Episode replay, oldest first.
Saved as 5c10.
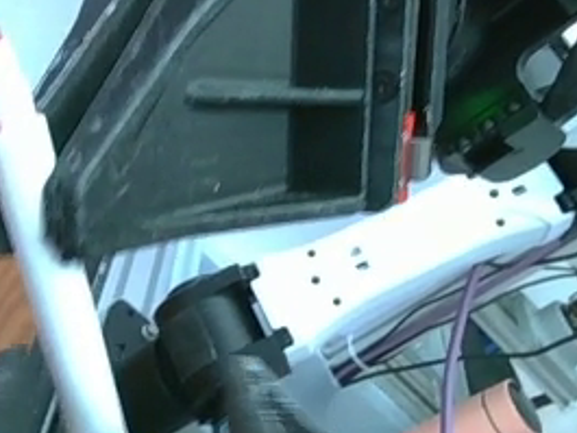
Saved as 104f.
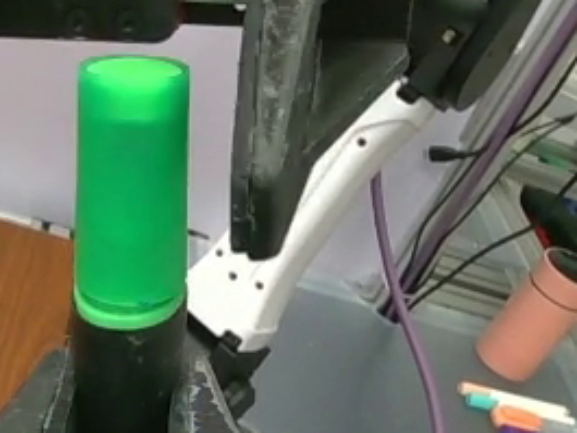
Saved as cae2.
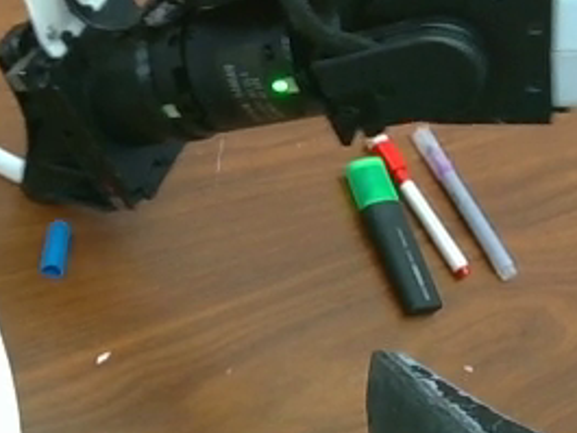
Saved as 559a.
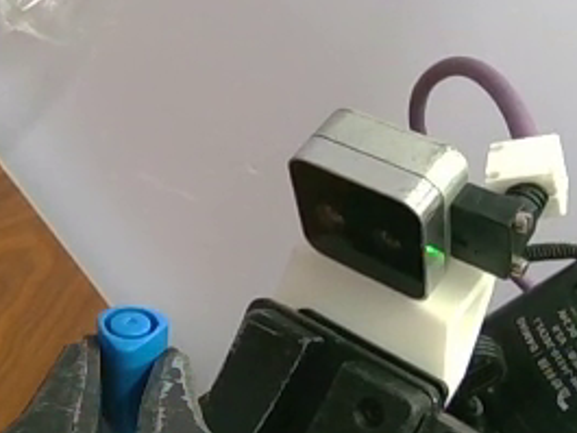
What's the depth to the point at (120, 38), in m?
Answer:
The photo places the point at (120, 38) at a depth of 0.769m.
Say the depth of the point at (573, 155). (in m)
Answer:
The photo places the point at (573, 155) at a depth of 0.736m.
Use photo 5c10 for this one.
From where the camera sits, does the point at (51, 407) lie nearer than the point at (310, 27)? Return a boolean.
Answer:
false
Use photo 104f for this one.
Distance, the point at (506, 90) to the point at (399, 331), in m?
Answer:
From the point at (506, 90) to the point at (399, 331) it is 0.270m.
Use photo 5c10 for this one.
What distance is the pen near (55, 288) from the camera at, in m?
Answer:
In camera coordinates, the pen near (55, 288) has a depth of 0.124m.
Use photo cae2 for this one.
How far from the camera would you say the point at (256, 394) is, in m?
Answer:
From the lens, the point at (256, 394) is about 0.446m away.
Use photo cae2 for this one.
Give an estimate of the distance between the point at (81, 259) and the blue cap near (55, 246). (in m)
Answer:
The vector from the point at (81, 259) to the blue cap near (55, 246) has a length of 0.017m.
